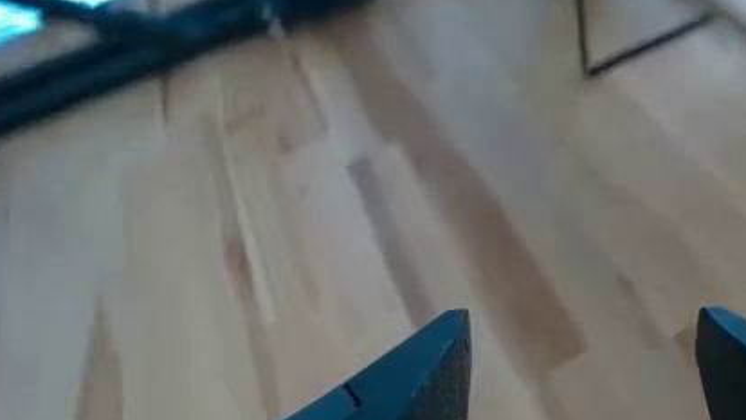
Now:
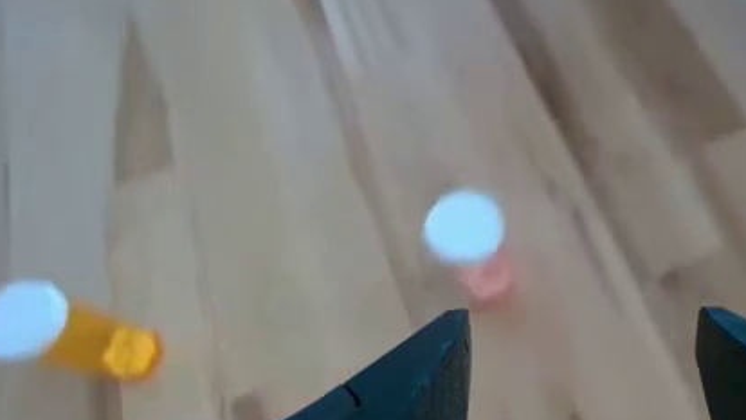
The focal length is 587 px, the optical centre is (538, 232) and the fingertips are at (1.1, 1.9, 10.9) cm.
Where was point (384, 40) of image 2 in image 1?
[298, 296]
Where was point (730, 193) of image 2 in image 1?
[568, 414]
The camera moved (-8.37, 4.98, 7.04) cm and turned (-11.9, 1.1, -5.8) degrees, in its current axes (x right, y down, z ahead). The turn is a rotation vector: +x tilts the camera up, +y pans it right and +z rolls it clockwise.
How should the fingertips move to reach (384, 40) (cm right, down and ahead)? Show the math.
Match in image 1: (298, 296)
Lens distortion: small
Corrected for the turn = (298, 296) rotated by (11.9, -1.1, 5.8) degrees = (285, 148)
Parallax in y = 148 - 40 = 108 px
Pixels from centre = 148 - 232 = -84 px
Depth = (focal length × move down - pixels from centre × move ahead) / parallax = (587 × 4.98 - (-84) × 7.04) / 108 = (2923.26 - (-591.36)) / 108 = 3514.62 / 108 = 32.5 cm
Right of the camera = (x - centre x) × depth / focal length = (384 - 538) × 32.5 / 587 = -8.5 cm
Down from the camera = (y - centre y) × depth / focal length = (40 - 232) × 32.5 / 587 = -10.6 cm
From the fingertips = (right, down, depth) - fingertips = (-8.5, -10.6, 32.5) - (1.1, 1.9, 10.9) = (-9.6, -12.5, 21.6) cm
Between the fingers? no
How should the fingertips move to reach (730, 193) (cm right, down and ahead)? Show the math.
Match in image 1: (568, 414)
Lens distortion: small
Corrected for the turn = (568, 414) rotated by (11.9, -1.1, 5.8) degrees = (544, 288)
Parallax in x = 544 - 730 = -186 px
Pixels from centre = 544 - 538 = 6 px
Depth = (focal length × move right - pixels from centre × move ahead) / parallax = (587 × (-8.37) - 6 × 7.04) / (-186) = (-4913.19 - 42.24) / (-186) = -4955.43 / (-186) = 26.6 cm
Right of the camera = (x - centre x) × depth / focal length = (730 - 538) × 26.6 / 587 = 8.7 cm
Down from the camera = (y - centre y) × depth / focal length = (193 - 232) × 26.6 / 587 = -1.8 cm
From the fingertips = (right, down, depth) - fingertips = (8.7, -1.8, 26.6) - (1.1, 1.9, 10.9) = (7.6, -3.7, 15.7) cm
Between the fingers? no
